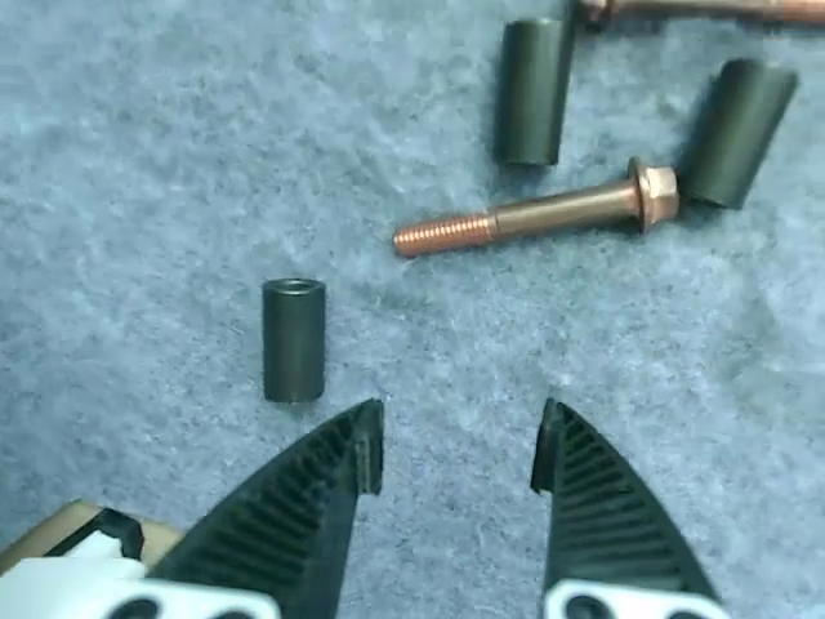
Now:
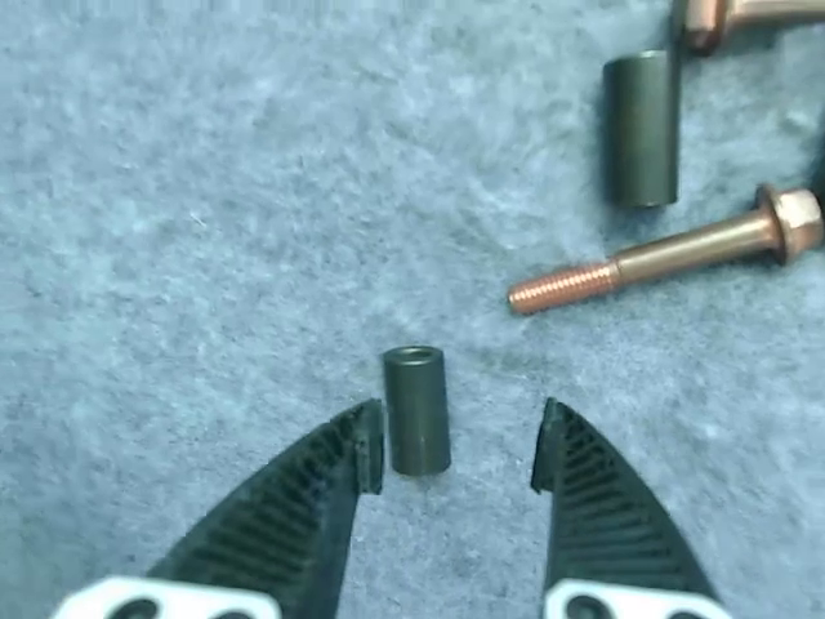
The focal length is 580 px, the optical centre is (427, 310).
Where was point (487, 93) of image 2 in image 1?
[394, 39]
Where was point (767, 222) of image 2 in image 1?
[631, 191]
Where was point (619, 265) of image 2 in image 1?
[497, 217]
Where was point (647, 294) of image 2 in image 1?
[524, 250]
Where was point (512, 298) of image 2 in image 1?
[396, 240]
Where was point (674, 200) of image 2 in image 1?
[555, 163]
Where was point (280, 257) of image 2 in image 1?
[172, 176]
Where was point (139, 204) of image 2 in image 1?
[29, 106]
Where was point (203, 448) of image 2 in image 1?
[73, 364]
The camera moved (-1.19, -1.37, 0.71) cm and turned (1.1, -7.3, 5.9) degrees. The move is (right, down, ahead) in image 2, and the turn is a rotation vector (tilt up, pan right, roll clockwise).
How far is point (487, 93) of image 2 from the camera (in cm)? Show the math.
Match in image 1: (394, 39)
Lens distortion: small
Without the rotation = (394, 39) rotated by (-1.1, 7.3, -5.9) degrees = (441, 54)
Disparity in x = 441 - 487 = -46 px
Pixels from centre = 441 - 427 = 14 px
Depth = (focal length × move right - pixels from centre × move ahead) / disparity = (580 × (-1.19) - 14 × 0.71) / (-46) = (-690.2 - 9.94) / (-46) = -700.14 / (-46) = 15.2 cm
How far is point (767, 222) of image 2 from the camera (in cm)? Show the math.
Match in image 1: (631, 191)
Lens distortion: small
Without the rotation = (631, 191) rotated by (-1.1, 7.3, -5.9) degrees = (703, 171)
Disparity in x = 703 - 767 = -64 px
Pixels from centre = 703 - 427 = 276 px
Depth = (focal length × move right - pixels from centre × move ahead) / disparity = (580 × (-1.19) - 276 × 0.71) / (-64) = (-690.2 - 195.96) / (-64) = -886.16 / (-64) = 13.8 cm
